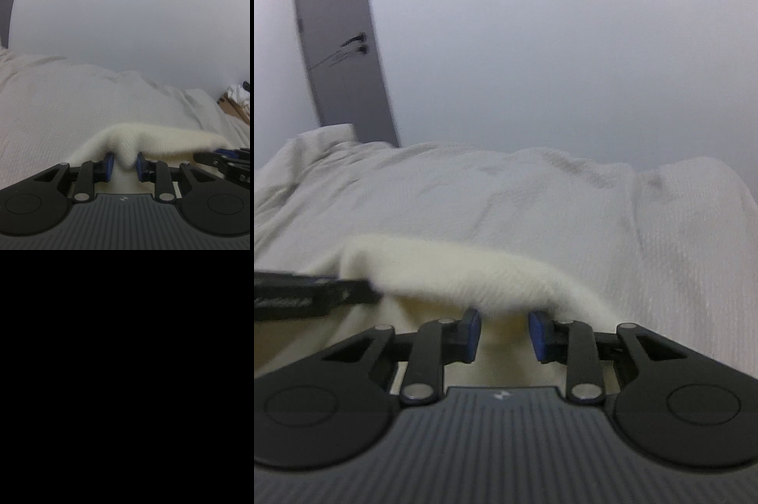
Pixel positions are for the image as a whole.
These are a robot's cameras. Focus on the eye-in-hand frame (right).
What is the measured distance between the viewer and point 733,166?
0.57 m

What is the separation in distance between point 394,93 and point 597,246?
4.265ft

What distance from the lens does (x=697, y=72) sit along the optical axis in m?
0.50

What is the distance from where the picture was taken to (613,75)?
641 millimetres

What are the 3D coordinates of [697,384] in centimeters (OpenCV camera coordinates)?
(4.5, 3.2, 5.3)

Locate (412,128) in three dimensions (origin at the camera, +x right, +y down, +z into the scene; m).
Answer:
(-0.434, -0.570, 1.218)

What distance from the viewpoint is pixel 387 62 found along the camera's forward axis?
3.456ft

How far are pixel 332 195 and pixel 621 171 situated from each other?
52.2 centimetres

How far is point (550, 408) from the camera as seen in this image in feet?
0.17

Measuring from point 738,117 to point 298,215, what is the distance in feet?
3.34

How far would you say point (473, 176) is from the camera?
0.46 meters

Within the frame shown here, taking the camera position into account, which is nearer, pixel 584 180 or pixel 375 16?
pixel 584 180

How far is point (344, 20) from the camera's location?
100.5 centimetres

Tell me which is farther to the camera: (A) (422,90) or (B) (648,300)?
(A) (422,90)

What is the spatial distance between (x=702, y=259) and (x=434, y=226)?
0.30m

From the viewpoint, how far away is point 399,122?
1.24 m

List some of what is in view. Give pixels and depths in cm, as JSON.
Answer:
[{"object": "grey door", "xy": [343, 69], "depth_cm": 124.1}]

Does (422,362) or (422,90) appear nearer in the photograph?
(422,362)
